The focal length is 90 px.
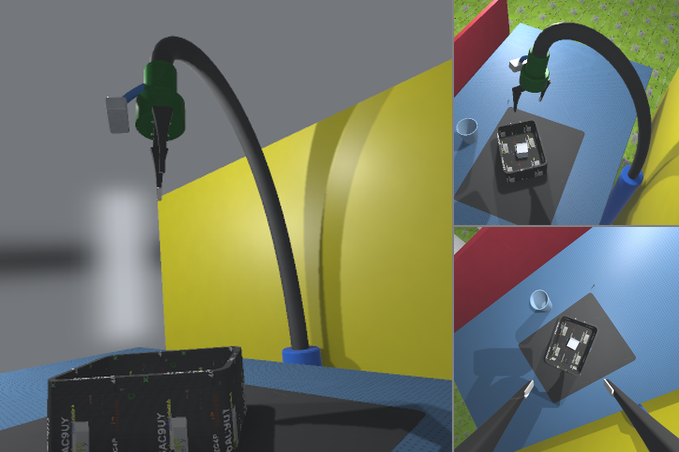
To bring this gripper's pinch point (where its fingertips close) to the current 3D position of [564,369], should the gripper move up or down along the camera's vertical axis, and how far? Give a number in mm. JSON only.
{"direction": "down", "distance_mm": 71}

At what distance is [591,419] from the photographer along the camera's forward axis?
1.486ft

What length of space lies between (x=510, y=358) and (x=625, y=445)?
27.46 inches

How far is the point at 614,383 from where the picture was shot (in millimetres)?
428

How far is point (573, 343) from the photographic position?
405 millimetres

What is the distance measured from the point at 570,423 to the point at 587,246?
88.0 centimetres

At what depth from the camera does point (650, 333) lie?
395 millimetres

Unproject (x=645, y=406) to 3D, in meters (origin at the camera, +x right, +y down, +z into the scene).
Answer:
(0.446, 0.376, 0.506)

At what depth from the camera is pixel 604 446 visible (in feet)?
1.43

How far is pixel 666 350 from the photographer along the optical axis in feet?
1.27

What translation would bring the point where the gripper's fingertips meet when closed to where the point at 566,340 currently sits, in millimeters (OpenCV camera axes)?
(-2, -51, 336)

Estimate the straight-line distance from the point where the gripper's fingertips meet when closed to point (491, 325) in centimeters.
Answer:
61.6

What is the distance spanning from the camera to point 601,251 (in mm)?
414

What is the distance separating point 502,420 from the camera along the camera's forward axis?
65 millimetres

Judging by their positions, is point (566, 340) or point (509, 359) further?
point (509, 359)

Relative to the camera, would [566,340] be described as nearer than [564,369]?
No

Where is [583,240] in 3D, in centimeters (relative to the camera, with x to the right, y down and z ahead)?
(8.2, -46.5, 42.5)

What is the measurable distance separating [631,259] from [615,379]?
0.54 meters

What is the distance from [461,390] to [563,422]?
2.232ft

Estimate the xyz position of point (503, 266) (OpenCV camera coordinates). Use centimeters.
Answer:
(-31.5, -37.0, 45.4)

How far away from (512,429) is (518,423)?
0.208ft

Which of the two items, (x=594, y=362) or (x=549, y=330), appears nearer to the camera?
(x=594, y=362)

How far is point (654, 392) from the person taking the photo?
0.40 m

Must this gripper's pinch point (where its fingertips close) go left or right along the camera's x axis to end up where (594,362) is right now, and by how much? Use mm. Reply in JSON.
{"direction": "right", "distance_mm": 134}

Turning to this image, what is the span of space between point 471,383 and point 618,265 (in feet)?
3.42
